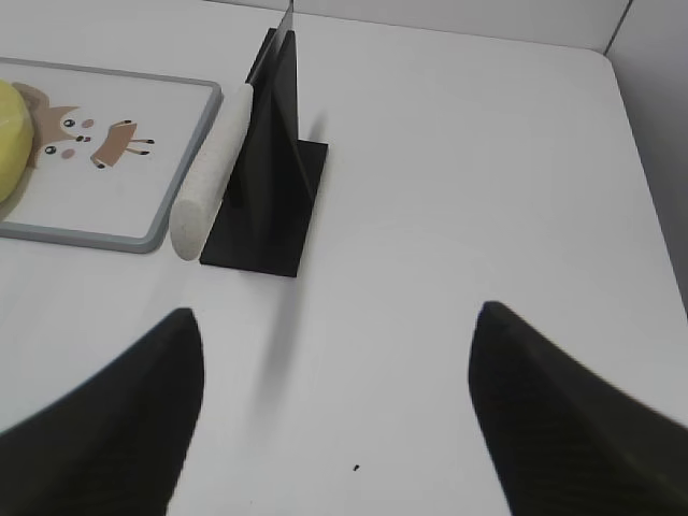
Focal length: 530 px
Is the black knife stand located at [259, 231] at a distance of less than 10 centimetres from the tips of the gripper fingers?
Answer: Nope.
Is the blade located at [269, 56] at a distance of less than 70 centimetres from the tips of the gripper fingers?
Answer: Yep.
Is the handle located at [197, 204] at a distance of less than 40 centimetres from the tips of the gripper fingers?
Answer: Yep.
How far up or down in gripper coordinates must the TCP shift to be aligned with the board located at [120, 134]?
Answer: Down 4.3 centimetres.
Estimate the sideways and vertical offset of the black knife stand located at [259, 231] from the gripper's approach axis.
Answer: Left 5.6 centimetres, down 8.5 centimetres.
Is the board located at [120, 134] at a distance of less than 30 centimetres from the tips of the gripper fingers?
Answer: Nope.
